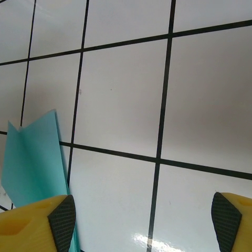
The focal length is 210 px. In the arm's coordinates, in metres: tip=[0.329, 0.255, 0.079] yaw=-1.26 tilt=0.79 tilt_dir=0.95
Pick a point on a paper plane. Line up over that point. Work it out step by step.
Paper plane: at (35, 163)
Spot straight below the gripper: (190, 186)
Error right in the picture ≈ -0.187 m
Error up in the picture ≈ 0.017 m
Picture right, in the arm's axes = (cos(yaw), sin(yaw)) = (cos(-1.26), sin(-1.26)) = (0.306, -0.952)
Picture up, in the arm's axes = (-sin(yaw), cos(yaw)) = (0.952, 0.306)
Move = error right × picture right + error up × picture up = -0.187 × (0.306, -0.952) + 0.017 × (0.952, 0.306) = (-0.041, 0.183) m
Goal = tip + move = (0.329, 0.255) + (-0.041, 0.183) = (0.288, 0.438) m
Length of the move = √((-0.041)² + 0.183²) = 0.188 m
Already lined up (within 0.02 m)? 0.188 ≥ 0.02, so no
